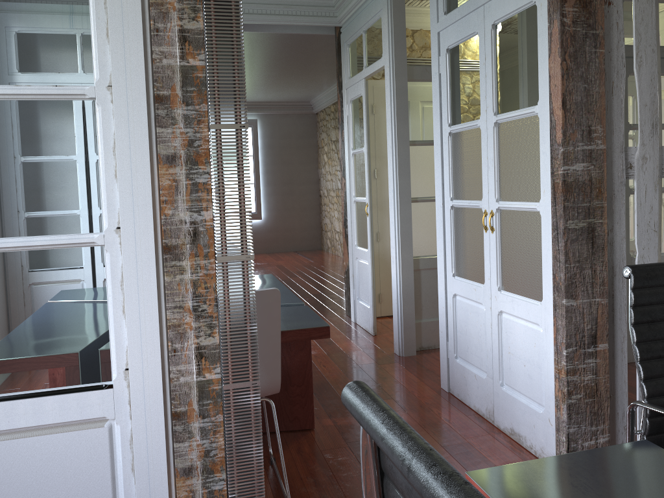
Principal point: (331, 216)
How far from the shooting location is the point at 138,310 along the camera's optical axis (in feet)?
5.64

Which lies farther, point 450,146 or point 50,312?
point 450,146

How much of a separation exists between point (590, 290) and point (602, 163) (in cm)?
44

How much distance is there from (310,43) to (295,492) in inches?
215

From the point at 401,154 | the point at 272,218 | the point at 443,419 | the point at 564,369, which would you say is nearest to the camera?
the point at 564,369

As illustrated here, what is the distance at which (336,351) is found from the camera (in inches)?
178

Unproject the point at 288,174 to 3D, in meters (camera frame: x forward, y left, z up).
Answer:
(11.62, 0.87, 0.85)

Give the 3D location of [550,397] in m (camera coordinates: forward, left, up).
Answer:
(2.54, -0.97, -0.80)

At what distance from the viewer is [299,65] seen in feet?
26.5

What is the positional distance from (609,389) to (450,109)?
1804 mm

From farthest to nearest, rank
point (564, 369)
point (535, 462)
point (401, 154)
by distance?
point (401, 154), point (564, 369), point (535, 462)

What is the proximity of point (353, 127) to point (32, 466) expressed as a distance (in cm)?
399

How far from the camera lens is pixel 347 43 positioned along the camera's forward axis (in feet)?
17.1

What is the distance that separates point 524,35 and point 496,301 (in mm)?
1300

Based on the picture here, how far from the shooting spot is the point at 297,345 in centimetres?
303

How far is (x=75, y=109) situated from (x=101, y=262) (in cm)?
46

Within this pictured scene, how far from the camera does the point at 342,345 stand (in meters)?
4.67

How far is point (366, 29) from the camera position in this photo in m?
4.72

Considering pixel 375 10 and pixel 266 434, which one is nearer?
pixel 266 434

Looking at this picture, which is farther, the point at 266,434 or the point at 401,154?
the point at 401,154

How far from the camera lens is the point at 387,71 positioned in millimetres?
4233

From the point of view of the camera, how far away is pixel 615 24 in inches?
80.0

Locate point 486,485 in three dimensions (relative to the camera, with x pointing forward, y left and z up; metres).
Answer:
(1.06, -0.28, -0.49)
